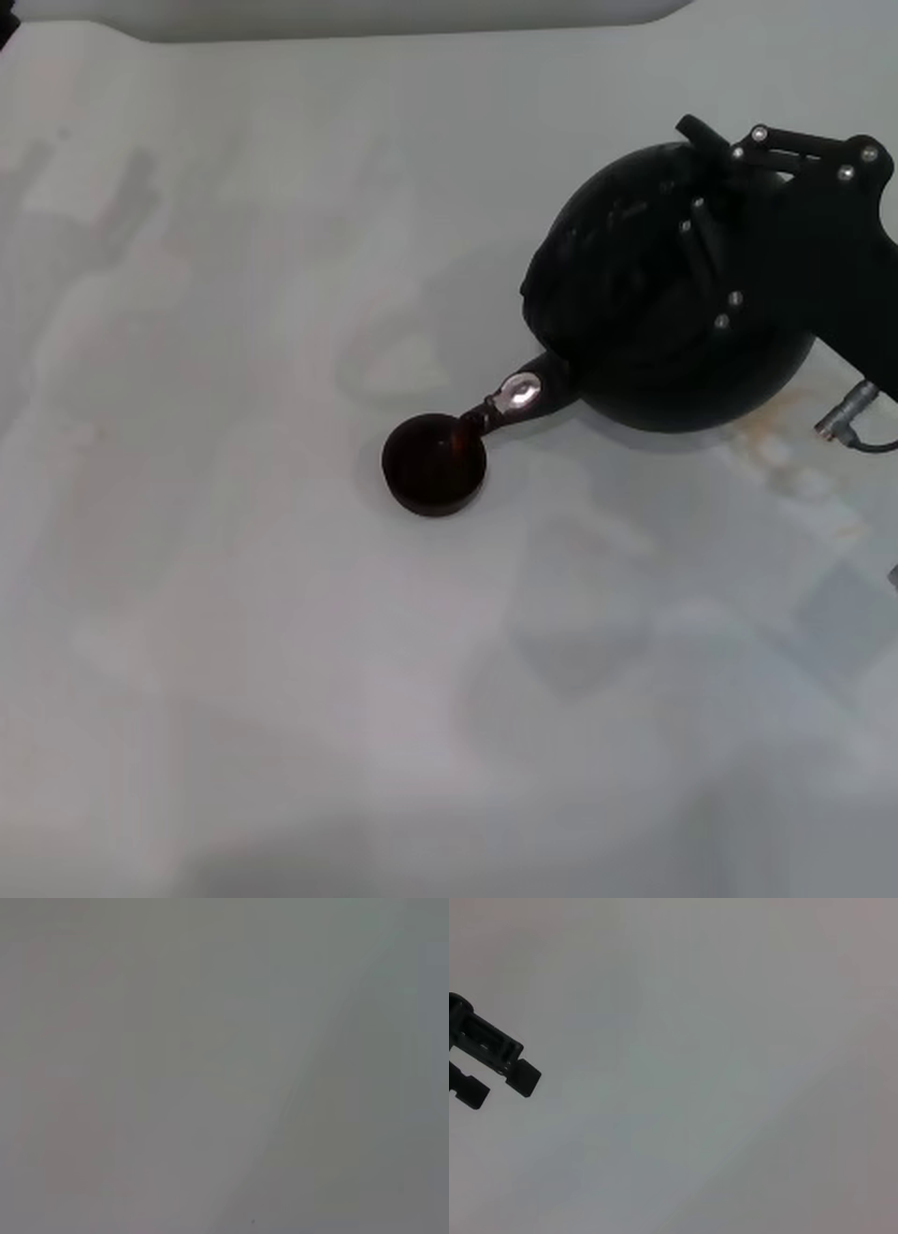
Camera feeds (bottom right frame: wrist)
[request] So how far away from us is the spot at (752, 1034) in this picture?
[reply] 591 millimetres
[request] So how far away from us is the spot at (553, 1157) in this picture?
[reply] 645 millimetres
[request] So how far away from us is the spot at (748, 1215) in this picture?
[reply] 522 millimetres
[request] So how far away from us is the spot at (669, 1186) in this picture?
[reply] 567 millimetres
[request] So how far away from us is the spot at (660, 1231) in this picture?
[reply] 553 millimetres
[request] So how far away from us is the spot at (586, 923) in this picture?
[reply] 766 millimetres
